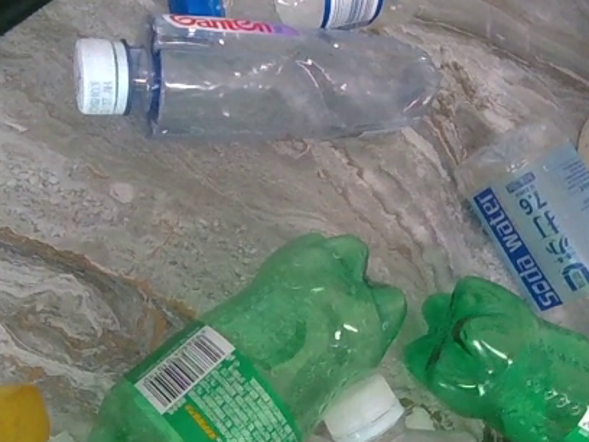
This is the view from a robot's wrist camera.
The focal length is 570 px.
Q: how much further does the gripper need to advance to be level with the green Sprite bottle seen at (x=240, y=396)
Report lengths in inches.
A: 2.7
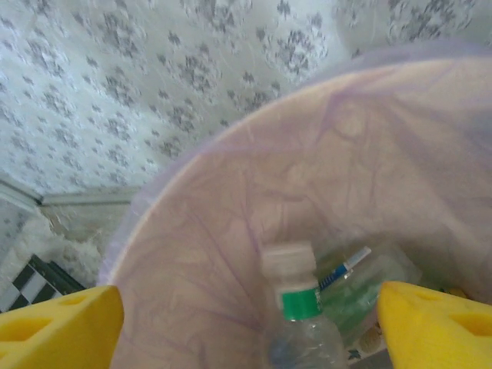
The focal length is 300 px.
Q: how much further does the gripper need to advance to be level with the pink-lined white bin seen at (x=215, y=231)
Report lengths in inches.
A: 3.7
